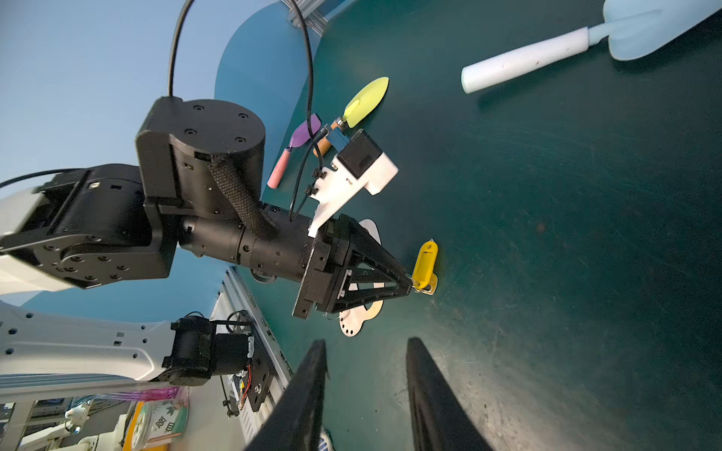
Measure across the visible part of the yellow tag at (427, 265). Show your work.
Real size ≈ 5.0 cm
Endpoints: (421, 292), (434, 241)
Size in the image = √((434 − 421)² + (292 − 241)²) = 53 px
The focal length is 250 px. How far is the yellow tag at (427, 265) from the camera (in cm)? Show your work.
Depth = focal length × real size / size in the image = 250 × 5.0 / 53 = 23.6 cm
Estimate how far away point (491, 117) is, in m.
0.266
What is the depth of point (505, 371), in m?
0.194
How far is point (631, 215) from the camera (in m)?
0.169
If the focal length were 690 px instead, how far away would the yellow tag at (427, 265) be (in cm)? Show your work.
Depth = focal length × real size / size in the image = 690 × 5.0 / 53 = 65.1 cm
